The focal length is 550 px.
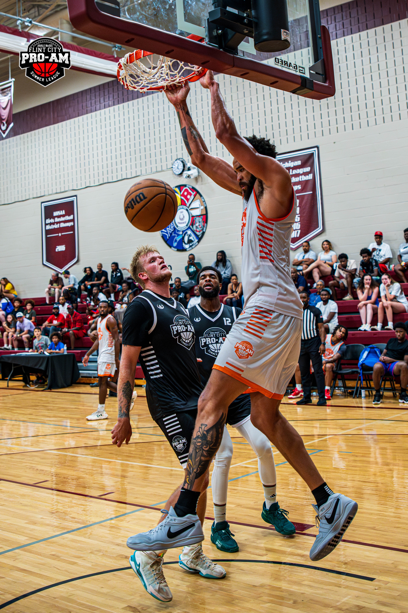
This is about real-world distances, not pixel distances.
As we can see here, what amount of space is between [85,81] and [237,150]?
1739cm

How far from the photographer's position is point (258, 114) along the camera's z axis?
48.0ft

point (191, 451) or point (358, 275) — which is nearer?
point (191, 451)

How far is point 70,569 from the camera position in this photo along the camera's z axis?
2.98 m

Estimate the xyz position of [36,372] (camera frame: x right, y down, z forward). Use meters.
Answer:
(-4.09, 1.61, 13.38)

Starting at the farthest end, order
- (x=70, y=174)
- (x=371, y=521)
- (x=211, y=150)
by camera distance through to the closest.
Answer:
(x=70, y=174) > (x=211, y=150) > (x=371, y=521)

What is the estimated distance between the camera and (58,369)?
12.9 meters

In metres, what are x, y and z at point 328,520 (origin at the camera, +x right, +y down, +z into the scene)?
(0.61, 1.04, 2.66)

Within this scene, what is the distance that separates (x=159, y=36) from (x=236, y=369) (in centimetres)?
164

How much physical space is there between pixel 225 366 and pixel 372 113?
1214 centimetres

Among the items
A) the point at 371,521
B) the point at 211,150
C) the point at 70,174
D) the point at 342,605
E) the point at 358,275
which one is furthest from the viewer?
the point at 70,174

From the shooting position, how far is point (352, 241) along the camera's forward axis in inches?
520

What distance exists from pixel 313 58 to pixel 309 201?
34.3 ft

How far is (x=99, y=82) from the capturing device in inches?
702

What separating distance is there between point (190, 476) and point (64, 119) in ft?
60.6

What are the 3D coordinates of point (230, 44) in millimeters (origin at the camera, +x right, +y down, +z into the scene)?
(141, -1418, 2957)

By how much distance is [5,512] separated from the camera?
4.10 meters

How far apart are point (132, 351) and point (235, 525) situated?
1556 millimetres

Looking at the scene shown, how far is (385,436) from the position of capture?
6.41m

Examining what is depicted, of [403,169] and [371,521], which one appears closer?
[371,521]

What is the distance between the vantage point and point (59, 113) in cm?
1891

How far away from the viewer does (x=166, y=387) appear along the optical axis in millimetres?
2973

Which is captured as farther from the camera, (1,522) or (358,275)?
(358,275)
